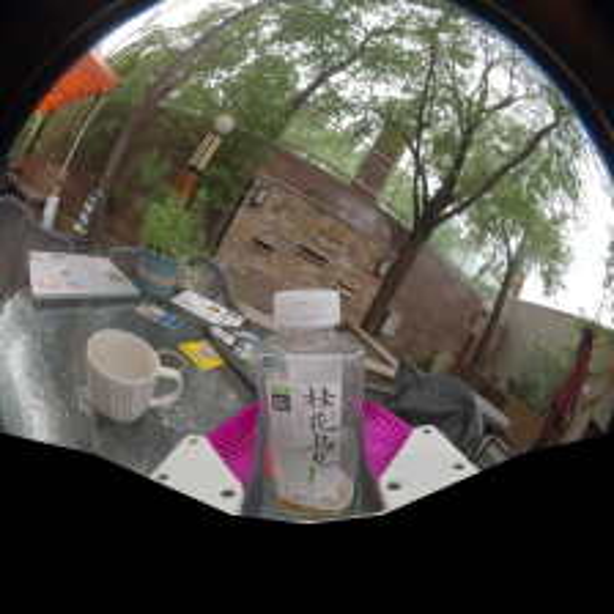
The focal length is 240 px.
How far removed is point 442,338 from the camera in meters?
4.615

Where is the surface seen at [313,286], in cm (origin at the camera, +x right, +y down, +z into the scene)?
(8.0, -29.0, 361.2)

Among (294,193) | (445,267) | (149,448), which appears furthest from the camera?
(445,267)

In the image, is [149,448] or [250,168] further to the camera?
[250,168]

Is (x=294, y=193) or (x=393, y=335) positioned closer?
(x=294, y=193)

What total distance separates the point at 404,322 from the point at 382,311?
0.684m

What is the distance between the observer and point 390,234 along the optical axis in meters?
3.656

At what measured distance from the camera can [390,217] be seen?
357.6cm

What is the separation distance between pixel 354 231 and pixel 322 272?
32.09 inches

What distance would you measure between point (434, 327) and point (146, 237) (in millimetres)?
5019

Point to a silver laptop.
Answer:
(80, 275)

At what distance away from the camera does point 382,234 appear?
11.898ft

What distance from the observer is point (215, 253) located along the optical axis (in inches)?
122.83

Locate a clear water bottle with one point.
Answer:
[308,398]

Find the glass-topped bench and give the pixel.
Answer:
(56,344)

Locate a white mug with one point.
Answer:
(127,376)

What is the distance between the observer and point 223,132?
200.4 centimetres

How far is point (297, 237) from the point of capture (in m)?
3.327

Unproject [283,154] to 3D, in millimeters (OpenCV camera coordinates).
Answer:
(-357, -2167, 2939)

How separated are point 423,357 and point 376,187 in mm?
3518

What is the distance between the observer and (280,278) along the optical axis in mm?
3456
